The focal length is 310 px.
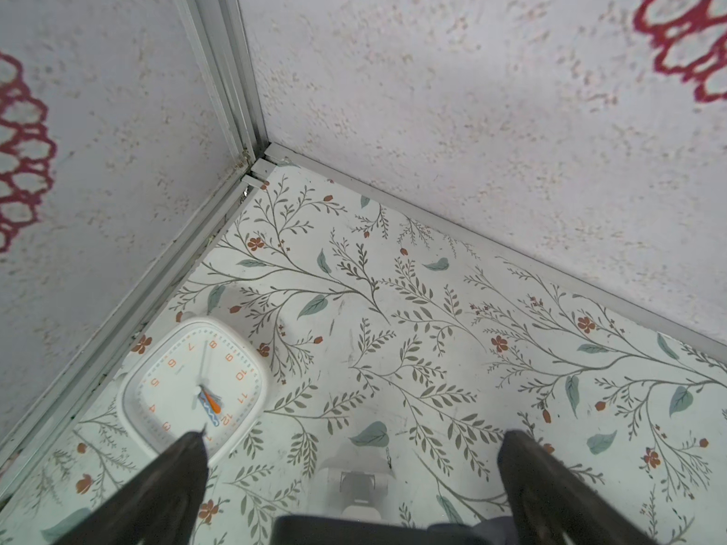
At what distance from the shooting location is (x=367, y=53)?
0.259 m

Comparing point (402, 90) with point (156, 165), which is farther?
point (156, 165)

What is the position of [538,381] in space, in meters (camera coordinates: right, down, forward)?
(0.156, 0.091, 0.279)

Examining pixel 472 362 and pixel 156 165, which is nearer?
pixel 472 362

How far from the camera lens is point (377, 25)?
239mm

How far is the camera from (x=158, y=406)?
0.228 meters

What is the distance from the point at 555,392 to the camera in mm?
276

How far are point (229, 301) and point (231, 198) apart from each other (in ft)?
0.425

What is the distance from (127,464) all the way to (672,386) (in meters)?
0.465

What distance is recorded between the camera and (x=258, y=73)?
0.324 m

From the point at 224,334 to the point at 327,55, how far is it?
0.791 feet

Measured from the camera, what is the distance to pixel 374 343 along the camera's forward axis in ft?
0.940

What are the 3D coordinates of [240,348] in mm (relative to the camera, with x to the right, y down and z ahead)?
(-95, 55, 241)

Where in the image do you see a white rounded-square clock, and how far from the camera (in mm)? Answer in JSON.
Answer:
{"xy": [192, 382], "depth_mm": 234}

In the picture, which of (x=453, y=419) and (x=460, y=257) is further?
(x=460, y=257)

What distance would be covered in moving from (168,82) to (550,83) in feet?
1.075

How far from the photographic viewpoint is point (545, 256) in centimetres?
34.1

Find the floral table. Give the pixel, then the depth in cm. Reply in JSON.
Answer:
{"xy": [421, 309], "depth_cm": 30.3}

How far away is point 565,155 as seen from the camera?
252mm
